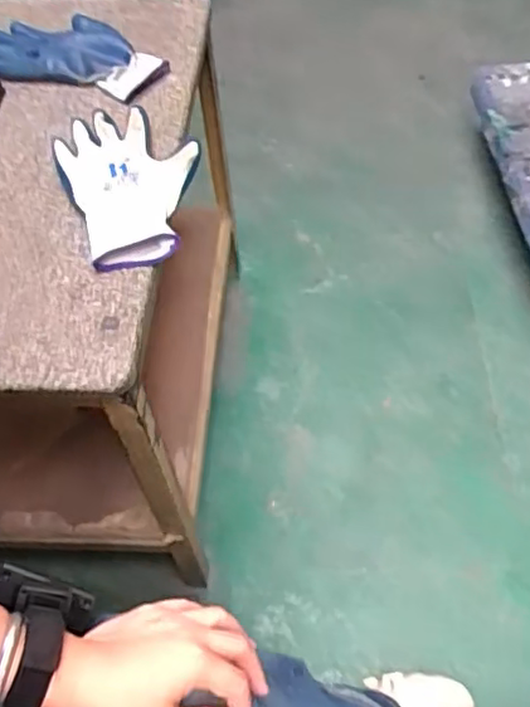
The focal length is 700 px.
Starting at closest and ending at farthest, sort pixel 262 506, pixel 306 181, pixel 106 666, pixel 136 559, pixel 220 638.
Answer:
pixel 106 666
pixel 220 638
pixel 136 559
pixel 262 506
pixel 306 181

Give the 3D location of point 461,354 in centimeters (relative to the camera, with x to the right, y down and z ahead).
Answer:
(33.8, 0.1, 119.6)

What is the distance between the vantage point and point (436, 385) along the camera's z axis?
1.158m

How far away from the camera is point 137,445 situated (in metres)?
0.652

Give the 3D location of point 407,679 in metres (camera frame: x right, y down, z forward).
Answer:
(0.177, 0.407, 0.861)

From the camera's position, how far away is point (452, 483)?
1059mm

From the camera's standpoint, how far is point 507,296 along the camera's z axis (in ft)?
4.177

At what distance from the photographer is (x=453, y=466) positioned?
107.6cm

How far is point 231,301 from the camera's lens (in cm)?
127.0

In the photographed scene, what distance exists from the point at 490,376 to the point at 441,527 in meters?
0.291

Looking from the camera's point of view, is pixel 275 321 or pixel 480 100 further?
pixel 480 100

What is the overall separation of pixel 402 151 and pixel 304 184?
9.56 inches

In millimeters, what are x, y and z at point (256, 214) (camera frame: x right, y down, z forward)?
(-18, -287, 1448)

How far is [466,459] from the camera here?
108.2 centimetres

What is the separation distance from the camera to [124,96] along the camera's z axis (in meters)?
0.787

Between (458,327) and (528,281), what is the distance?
0.175m

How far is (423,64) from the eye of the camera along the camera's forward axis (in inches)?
67.39

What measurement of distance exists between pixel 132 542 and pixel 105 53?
1.926ft

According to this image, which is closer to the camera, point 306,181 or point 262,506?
point 262,506

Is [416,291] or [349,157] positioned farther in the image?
[349,157]

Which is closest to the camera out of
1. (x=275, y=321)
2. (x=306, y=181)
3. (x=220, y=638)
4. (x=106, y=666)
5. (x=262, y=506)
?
(x=106, y=666)

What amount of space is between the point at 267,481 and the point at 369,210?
65.0 cm

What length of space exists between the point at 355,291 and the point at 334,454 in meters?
0.339
